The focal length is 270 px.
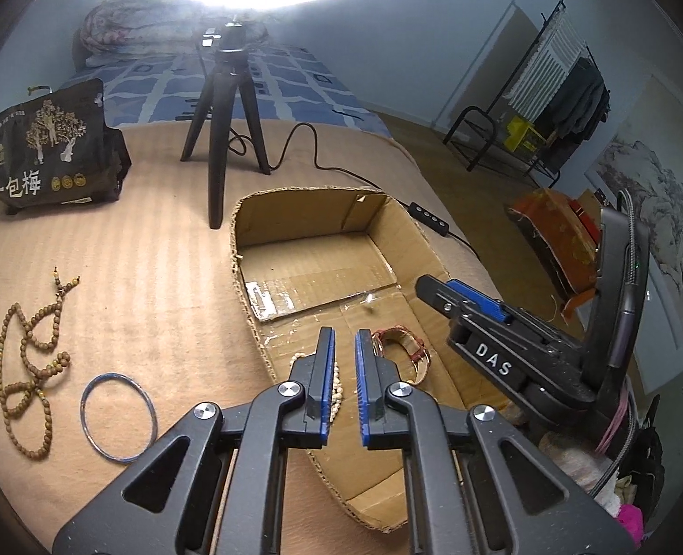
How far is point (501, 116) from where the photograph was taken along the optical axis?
1.643 meters

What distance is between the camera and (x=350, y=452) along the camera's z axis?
176mm

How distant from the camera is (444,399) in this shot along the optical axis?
0.225 metres

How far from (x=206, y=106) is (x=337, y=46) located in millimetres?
1392

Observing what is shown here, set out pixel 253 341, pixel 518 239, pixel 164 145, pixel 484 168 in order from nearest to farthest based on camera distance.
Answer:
pixel 253 341 → pixel 164 145 → pixel 518 239 → pixel 484 168

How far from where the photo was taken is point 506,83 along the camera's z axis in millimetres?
1116

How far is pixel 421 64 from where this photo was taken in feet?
4.248

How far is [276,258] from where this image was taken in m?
0.250

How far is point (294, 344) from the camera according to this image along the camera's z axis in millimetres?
212

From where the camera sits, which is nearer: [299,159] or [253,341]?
[253,341]

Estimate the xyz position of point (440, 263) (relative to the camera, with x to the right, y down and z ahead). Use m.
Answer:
(0.093, -0.013, 0.244)

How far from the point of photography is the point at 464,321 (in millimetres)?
121

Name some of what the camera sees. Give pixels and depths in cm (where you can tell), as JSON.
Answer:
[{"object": "cardboard box", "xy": [324, 271], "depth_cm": 26.0}, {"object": "dark bag", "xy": [50, 148]}, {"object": "tan blanket", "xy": [135, 276], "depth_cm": 19.2}]

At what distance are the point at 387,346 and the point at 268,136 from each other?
34.8 centimetres

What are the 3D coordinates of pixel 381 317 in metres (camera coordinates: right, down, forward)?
(0.038, 0.038, 0.257)

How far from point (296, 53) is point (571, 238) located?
5.346ft

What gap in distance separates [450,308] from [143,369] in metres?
0.223

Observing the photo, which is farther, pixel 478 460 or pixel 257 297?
pixel 257 297
